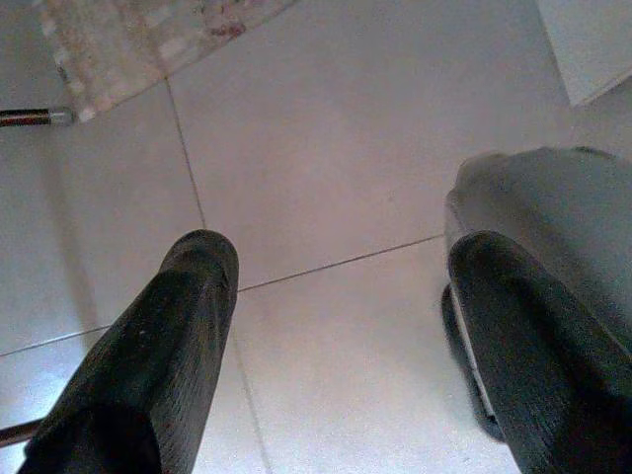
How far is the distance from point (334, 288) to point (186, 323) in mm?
465

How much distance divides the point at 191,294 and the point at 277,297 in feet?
1.562

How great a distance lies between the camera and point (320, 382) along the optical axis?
1.731ft

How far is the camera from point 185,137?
566 mm

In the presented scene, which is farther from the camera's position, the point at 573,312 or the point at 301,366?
the point at 301,366

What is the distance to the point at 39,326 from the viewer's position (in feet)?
1.936

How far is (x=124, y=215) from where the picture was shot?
0.576 meters

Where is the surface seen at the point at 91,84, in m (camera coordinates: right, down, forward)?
(-0.339, -0.227, 0.594)

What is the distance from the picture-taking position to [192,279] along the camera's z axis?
74 mm

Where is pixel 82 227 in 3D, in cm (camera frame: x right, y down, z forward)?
(-34.5, -1.3, 58.3)

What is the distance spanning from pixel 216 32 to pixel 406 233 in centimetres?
38.4

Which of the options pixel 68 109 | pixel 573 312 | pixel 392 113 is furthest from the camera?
pixel 68 109

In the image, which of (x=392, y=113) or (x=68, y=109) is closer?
(x=392, y=113)

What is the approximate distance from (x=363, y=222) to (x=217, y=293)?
0.444 meters

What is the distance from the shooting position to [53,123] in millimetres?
595

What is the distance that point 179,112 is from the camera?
1.867 ft

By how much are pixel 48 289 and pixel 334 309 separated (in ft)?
1.386

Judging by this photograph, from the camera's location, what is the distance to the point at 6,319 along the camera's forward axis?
23.58 inches

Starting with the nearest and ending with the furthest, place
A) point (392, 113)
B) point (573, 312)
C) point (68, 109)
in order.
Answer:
1. point (573, 312)
2. point (392, 113)
3. point (68, 109)

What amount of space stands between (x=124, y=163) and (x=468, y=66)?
0.489m

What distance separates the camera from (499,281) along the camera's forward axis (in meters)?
0.078

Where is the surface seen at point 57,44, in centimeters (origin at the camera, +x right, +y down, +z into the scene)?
(-39.3, -29.0, 60.1)

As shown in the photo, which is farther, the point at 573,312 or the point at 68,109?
the point at 68,109
